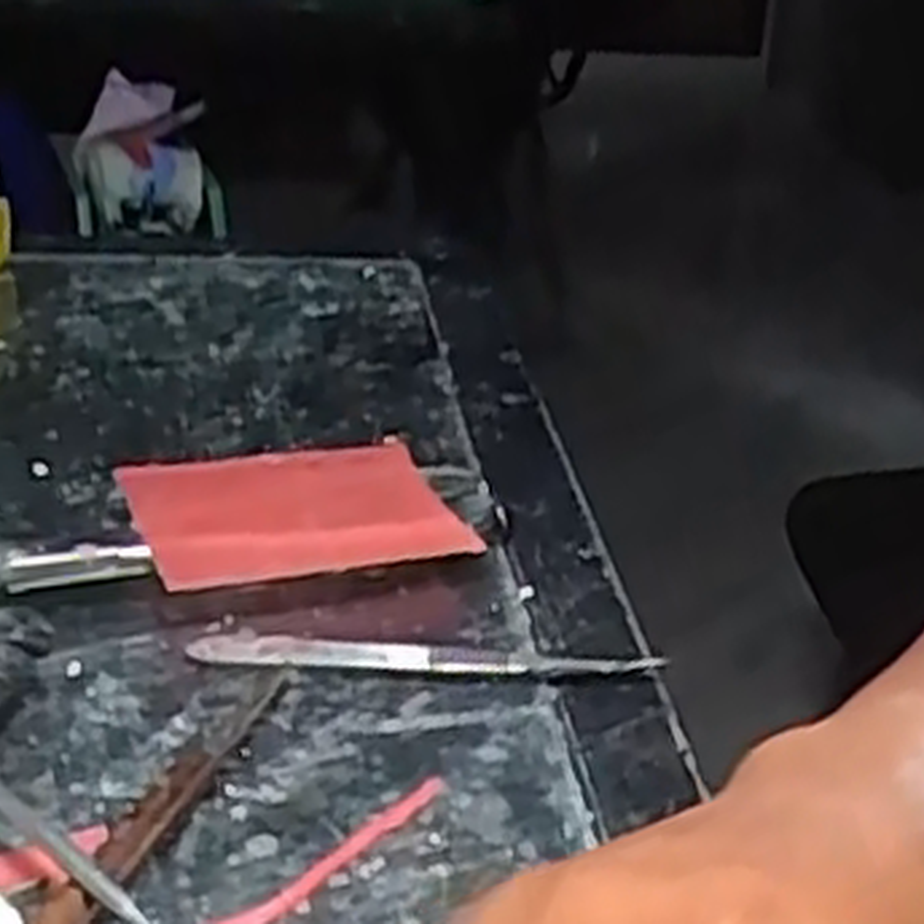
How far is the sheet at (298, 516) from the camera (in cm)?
50.4
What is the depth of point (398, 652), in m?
0.452
